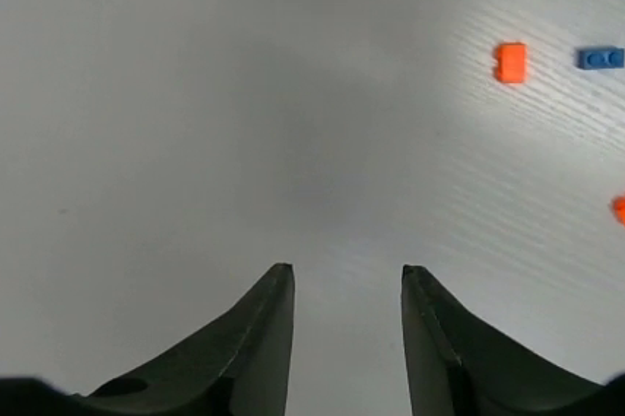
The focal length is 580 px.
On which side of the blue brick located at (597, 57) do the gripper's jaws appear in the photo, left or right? left
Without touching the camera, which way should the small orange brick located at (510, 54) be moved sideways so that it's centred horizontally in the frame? left
